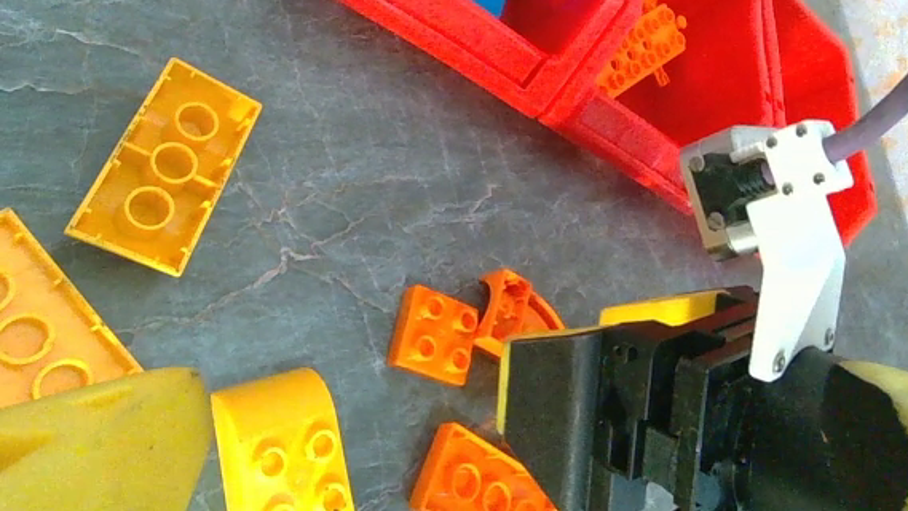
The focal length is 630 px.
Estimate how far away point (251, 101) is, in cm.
21.2
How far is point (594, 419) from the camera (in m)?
0.20
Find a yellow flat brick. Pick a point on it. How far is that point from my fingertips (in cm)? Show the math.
Where the fingertips would meet: pixel (510, 396), depth ≈ 9.4 cm
Yellow flat brick: pixel (166, 163), depth ≈ 19.3 cm
Ahead = object depth − fingertip depth = 19.3 − 9.4 = 9.9 cm
Right of the fingertips ≈ -10.5 cm
Down from the fingertips ≈ -3.5 cm
Total distance = √(ahead² + right² + down²) = √(9.9² + (-10.5)² + (-3.5)²) = 14.8 cm
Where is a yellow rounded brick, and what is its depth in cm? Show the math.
Pixel: (284, 465)
Opposite edges: (222, 474), (343, 454)
Span in pixels = √((343 − 222)² + (474 − 454)²) = 123 px
True span ≈ 3.5 cm
Depth = focal length × true span / span in pixels = 630 × 3.5 / 123 = 17.9 cm
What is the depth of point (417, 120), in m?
0.29
